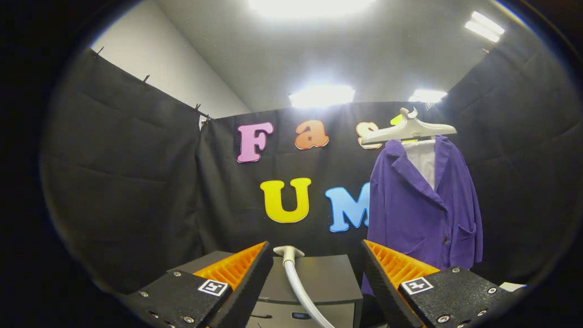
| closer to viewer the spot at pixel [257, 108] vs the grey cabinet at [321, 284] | the grey cabinet at [321, 284] |
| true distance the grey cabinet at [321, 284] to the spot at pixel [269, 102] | 2887 mm |
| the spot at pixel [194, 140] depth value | 1182 mm |
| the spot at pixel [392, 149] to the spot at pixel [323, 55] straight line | 2002 mm |
